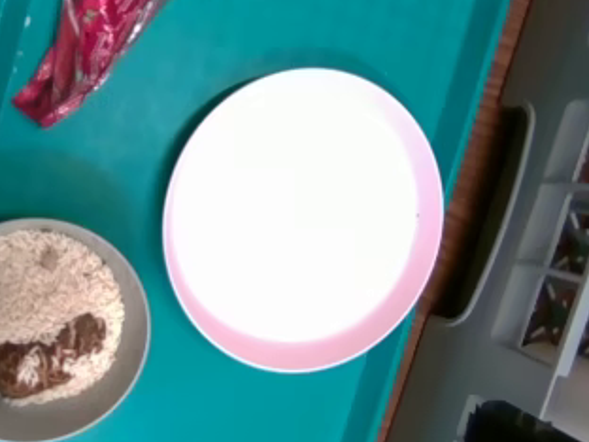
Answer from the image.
The surface at column 218, row 129 or the surface at column 384, row 284: which one is nearer the camera?
(1) the surface at column 384, row 284
(2) the surface at column 218, row 129
=> (2) the surface at column 218, row 129
Quick one: depth of the surface at column 55, row 257?
(1) 17.6 centimetres
(2) 59.5 centimetres
(3) 9.6 centimetres
(4) 32.4 centimetres
=> (4) 32.4 centimetres
distance from camera to the surface at column 495, row 354?
(1) 40.8 centimetres
(2) 26.0 centimetres
(3) 64.2 centimetres
=> (1) 40.8 centimetres
How far does the camera sit from the surface at column 482, row 395?
(1) 87.8 centimetres
(2) 40.8 centimetres
=> (2) 40.8 centimetres
What's the distance from my viewpoint to the surface at column 165, row 133?
(1) 35.6 centimetres
(2) 20.7 centimetres
=> (1) 35.6 centimetres
Compute the depth of the surface at column 235, row 363 in camera coordinates.
(1) 10.9 centimetres
(2) 5.7 centimetres
(3) 20.7 centimetres
(4) 39.6 centimetres
=> (4) 39.6 centimetres
Any idea how far the surface at column 482, row 395 is from the surface at column 495, row 354 in cm?
=> 2.7 centimetres.
